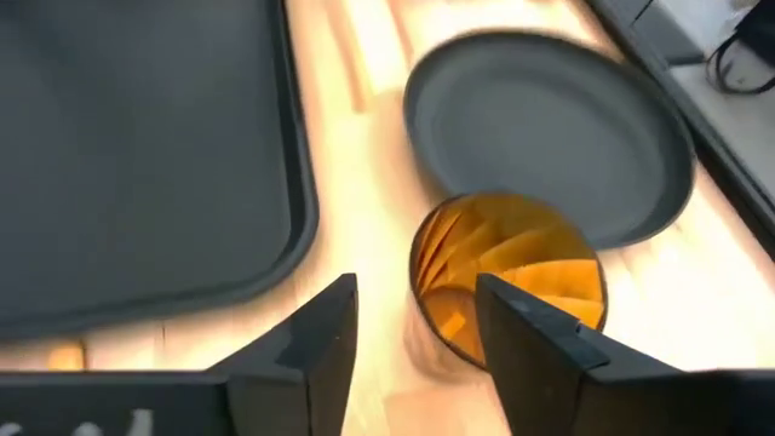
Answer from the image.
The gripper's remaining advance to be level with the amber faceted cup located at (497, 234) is 89 mm.
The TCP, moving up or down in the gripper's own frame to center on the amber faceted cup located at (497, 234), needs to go 21 mm down.
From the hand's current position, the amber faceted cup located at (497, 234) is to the right.
